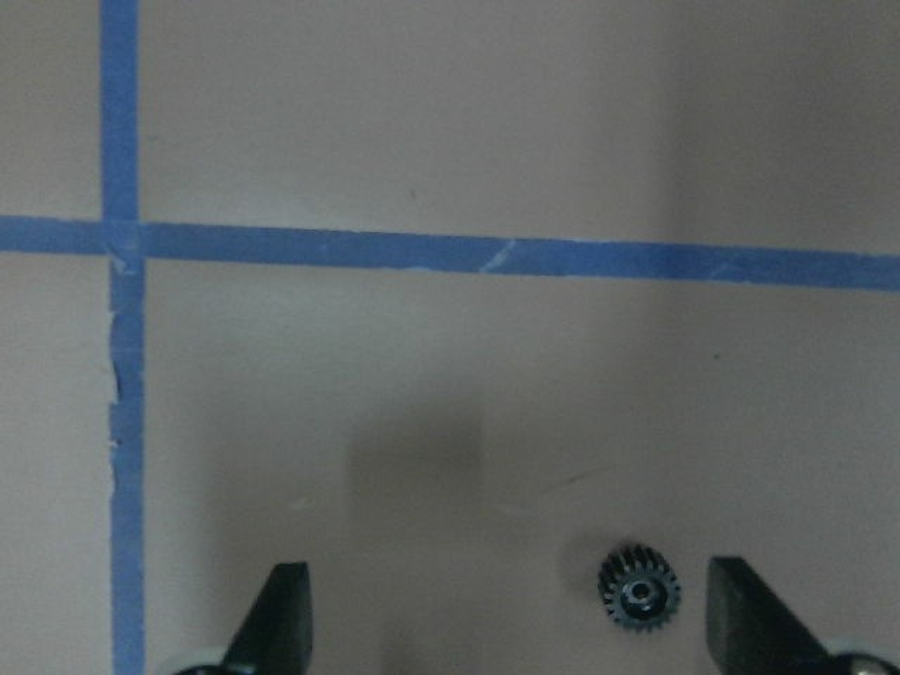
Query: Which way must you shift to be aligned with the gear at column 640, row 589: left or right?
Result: Right for the gear at column 640, row 589.
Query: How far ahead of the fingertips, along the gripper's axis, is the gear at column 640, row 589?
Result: 2.7 cm or so.
